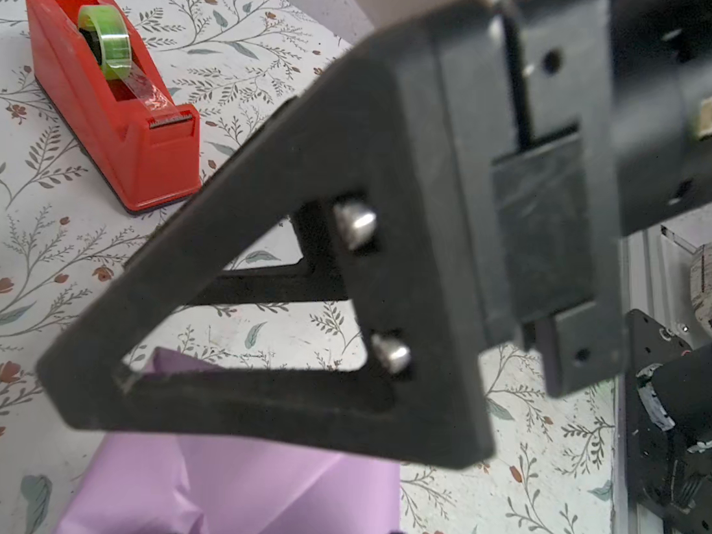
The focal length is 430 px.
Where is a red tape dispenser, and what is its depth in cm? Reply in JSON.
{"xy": [139, 133], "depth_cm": 27.0}
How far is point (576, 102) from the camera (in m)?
0.06
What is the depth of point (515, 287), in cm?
7.1
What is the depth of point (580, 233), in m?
0.07
